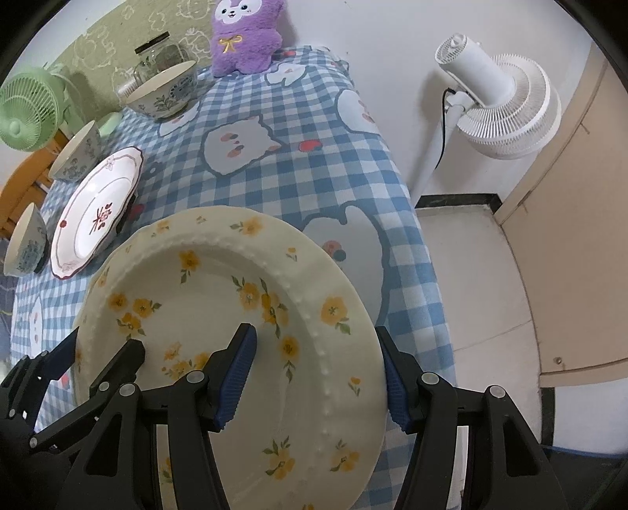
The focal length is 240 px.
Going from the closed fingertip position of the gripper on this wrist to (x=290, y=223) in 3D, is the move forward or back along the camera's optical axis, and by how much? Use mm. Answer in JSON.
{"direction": "forward", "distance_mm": 48}

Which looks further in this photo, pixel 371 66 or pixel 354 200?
pixel 371 66

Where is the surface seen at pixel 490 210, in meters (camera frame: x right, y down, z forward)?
(0.931, -0.308, 0.984)

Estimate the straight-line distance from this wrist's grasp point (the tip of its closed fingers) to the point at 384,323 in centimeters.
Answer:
4.6

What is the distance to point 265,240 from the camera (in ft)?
0.40

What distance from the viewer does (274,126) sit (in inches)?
8.99

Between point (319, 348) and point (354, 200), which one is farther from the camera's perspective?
point (354, 200)

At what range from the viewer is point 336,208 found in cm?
17.8

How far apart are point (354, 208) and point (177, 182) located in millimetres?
179

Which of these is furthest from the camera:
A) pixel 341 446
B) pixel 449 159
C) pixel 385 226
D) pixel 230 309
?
pixel 449 159

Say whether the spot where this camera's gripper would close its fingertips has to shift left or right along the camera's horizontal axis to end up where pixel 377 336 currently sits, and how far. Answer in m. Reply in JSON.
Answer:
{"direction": "right", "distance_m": 0.029}

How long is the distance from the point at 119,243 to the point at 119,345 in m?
0.12

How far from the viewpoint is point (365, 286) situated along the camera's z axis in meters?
0.15

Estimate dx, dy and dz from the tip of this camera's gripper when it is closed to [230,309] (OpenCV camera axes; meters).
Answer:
(-0.047, -0.014, 0.000)

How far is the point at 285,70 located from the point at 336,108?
154 millimetres

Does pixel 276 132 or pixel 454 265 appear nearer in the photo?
pixel 276 132

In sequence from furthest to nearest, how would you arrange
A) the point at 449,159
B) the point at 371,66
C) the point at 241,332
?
the point at 449,159 → the point at 371,66 → the point at 241,332

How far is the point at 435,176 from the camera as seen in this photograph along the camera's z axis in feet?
2.69

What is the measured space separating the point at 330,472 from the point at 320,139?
25.1cm

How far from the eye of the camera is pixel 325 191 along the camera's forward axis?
7.30 inches

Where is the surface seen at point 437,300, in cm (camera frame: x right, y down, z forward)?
(8.4, 2.1, 14.6)

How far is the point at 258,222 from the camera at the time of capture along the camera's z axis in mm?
126

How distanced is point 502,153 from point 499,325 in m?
0.78

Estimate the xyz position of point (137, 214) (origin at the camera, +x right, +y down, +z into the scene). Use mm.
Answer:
(-184, -58, 202)

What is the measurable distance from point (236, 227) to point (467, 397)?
0.13 meters

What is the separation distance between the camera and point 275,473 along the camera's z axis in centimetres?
8.2

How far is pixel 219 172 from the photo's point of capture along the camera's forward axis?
0.21 m
